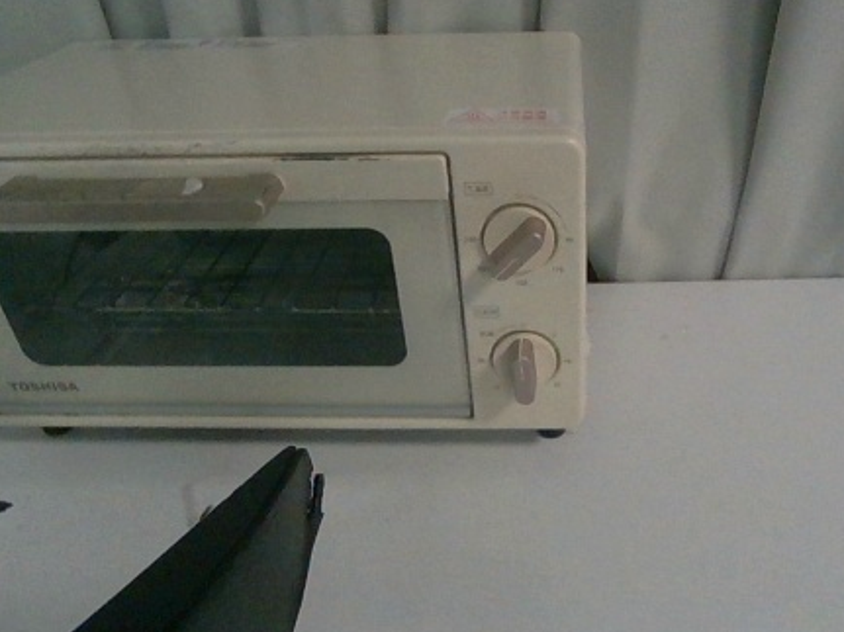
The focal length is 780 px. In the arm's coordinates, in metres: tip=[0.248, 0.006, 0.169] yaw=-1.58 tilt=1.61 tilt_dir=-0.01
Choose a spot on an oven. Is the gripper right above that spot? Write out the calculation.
Oven: at (257, 251)
Spot straight below the gripper: below the picture
Gap right in the picture ≈ -0.153 m
Gap up in the picture ≈ 0.287 m
Picture right, in the arm's axes = (cos(yaw), sin(yaw)) = (cos(-1.58), sin(-1.58)) = (-0.009, -1.000)
Picture up, in the arm's axes = (-sin(yaw), cos(yaw)) = (1.000, -0.009)
Move = gap right × picture right + gap up × picture up = -0.153 × (-0.009, -1.000) + 0.287 × (1.000, -0.009) = (0.288, 0.150) m
New position = tip + move = (0.248, 0.006) + (0.288, 0.150) = (0.536, 0.156) m
Distance to move = √(0.288² + 0.150²) = 0.325 m
Lined up (within 0.02 m)? 0.325 ≥ 0.02, so no
